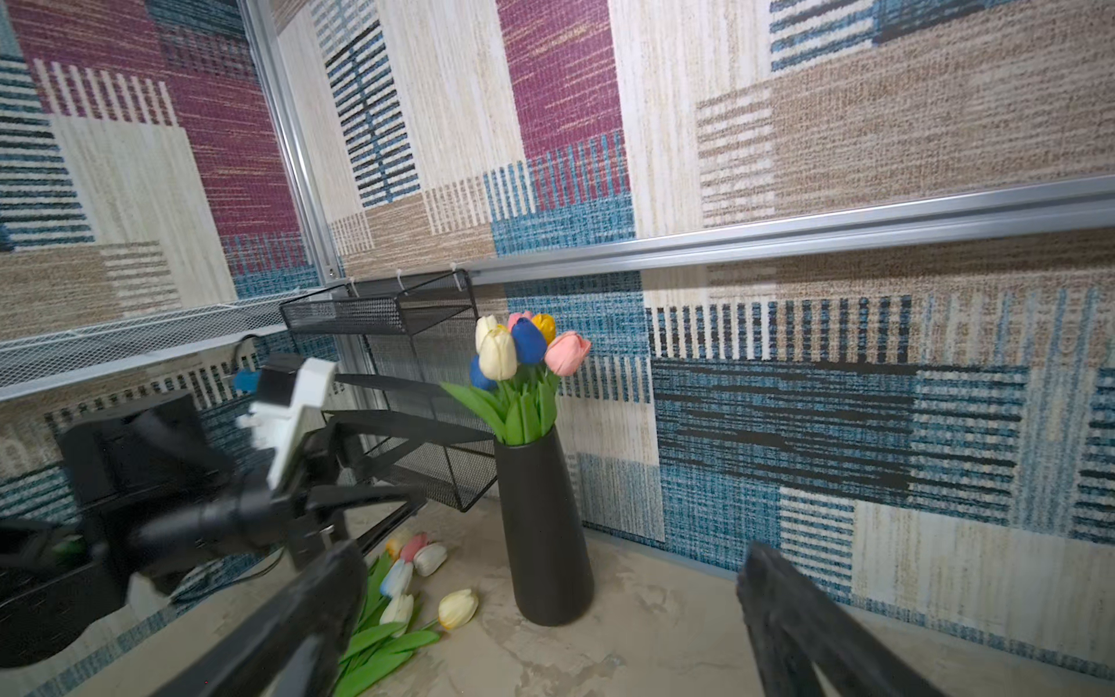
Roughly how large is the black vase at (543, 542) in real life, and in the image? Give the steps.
True span ≈ 20.7 cm
Edge pixels: (522, 445), (561, 624)
Apparent span = √((561 − 522)² + (624 − 445)²) = 183 px
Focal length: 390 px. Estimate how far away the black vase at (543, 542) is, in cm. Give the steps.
Distance from the camera = focal length × true span / apparent span = 390 × 20.7 / 183 = 44.1 cm
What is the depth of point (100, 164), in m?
0.55
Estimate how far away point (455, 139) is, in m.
0.55
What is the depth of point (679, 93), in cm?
38.9
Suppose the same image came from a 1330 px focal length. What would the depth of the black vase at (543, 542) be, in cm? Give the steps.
Distance from the camera = focal length × true span / apparent span = 1330 × 20.7 / 183 = 150.4 cm
